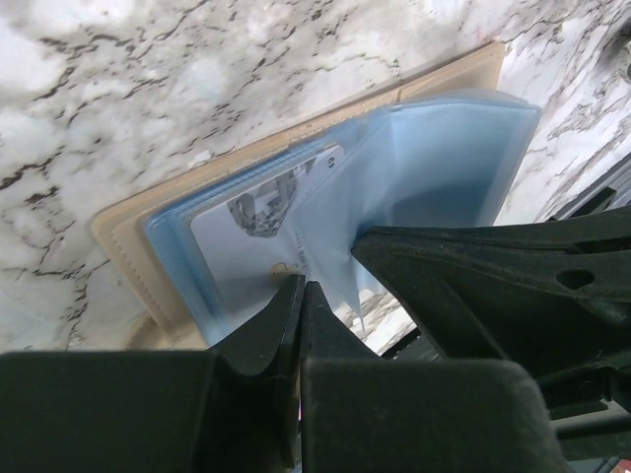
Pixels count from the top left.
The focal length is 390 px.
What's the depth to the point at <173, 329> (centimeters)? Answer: 13.4cm
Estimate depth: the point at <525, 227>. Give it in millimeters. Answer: 142mm
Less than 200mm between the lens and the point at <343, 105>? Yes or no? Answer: Yes
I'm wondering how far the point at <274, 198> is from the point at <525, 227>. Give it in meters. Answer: 0.093m
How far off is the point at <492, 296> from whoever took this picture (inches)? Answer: 5.4in
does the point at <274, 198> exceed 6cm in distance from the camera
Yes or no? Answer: Yes
